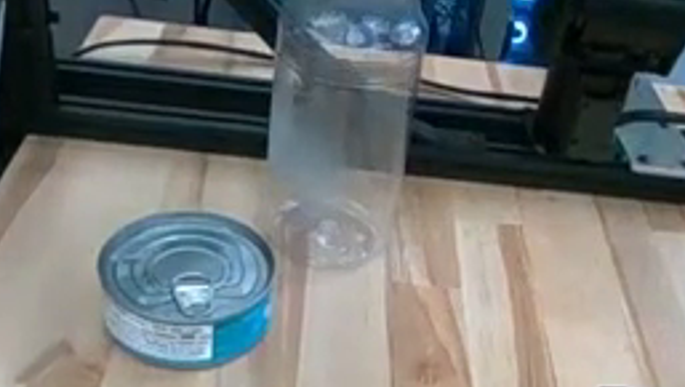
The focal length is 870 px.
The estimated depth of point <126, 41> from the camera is 68.2 cm.
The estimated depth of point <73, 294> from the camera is 44.7 cm.
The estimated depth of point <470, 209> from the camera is 55.4 cm.
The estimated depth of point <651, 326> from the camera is 47.5 cm.
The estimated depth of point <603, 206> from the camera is 57.4 cm.
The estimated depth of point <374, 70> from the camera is 42.5 cm.
